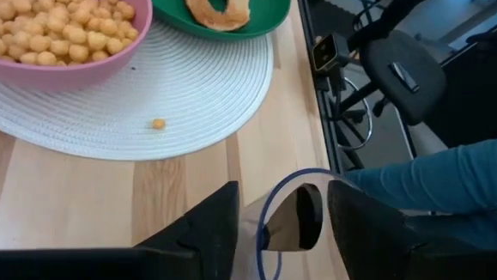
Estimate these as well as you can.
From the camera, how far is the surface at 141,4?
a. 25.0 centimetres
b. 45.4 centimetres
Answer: a
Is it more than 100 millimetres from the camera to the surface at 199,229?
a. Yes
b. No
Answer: b
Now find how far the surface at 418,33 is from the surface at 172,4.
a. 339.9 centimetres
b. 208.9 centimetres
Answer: a
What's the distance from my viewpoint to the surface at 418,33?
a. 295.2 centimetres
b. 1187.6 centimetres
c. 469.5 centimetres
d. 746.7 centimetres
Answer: a
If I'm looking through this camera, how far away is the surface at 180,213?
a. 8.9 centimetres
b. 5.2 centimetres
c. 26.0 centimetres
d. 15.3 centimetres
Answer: c
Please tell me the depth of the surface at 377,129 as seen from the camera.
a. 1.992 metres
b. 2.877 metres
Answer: a
